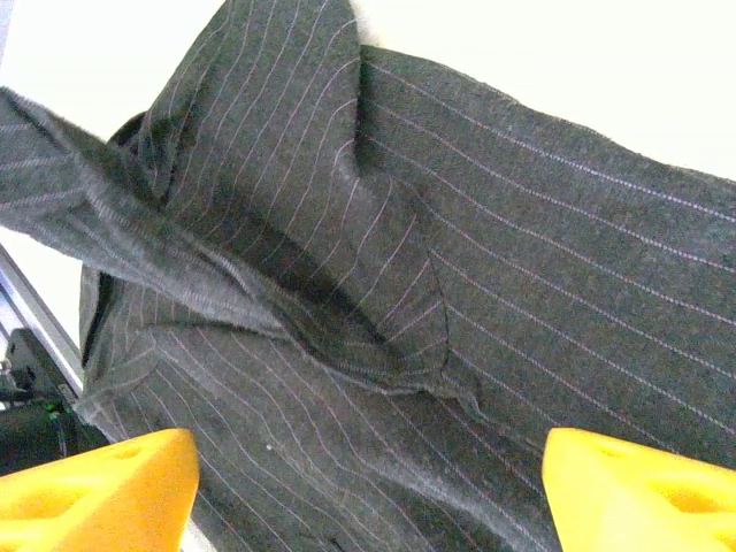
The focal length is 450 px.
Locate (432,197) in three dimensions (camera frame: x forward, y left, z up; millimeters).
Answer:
(164, -23, 30)

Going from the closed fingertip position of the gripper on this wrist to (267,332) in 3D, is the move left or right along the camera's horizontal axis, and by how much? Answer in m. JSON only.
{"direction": "left", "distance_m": 0.042}

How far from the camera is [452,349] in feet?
0.489

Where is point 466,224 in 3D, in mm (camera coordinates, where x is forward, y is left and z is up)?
(156, -34, 19)

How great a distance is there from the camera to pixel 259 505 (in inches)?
8.14

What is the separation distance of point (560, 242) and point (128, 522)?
128mm

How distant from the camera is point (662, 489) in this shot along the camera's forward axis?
0.071 m

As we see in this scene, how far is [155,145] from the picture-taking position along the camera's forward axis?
0.234m

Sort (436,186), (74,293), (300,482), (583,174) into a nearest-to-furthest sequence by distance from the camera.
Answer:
(583,174), (436,186), (300,482), (74,293)

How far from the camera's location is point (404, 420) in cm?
15.6

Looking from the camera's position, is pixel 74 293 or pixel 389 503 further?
pixel 74 293

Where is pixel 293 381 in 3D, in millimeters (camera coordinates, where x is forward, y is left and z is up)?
(183, 30, -40)

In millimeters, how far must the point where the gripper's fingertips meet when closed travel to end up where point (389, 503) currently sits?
77

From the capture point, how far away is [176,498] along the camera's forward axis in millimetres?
85

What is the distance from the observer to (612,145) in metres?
0.131

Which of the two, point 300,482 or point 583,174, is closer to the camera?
point 583,174

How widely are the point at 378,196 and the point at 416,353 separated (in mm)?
59

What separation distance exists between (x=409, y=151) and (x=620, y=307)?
0.089 meters

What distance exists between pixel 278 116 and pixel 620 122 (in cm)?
12.6

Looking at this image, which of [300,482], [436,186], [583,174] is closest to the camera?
[583,174]

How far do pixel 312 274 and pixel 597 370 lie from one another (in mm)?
107

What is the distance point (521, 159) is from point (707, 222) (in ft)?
0.180

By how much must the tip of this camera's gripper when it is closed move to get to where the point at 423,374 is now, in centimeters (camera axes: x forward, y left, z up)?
(6.1, -1.8, 0.3)

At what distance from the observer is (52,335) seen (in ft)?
1.118

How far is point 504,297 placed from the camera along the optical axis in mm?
145

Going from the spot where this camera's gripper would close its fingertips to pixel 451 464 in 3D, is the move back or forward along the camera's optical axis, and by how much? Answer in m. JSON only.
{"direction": "forward", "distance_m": 0.045}

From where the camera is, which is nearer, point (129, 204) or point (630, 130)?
point (630, 130)
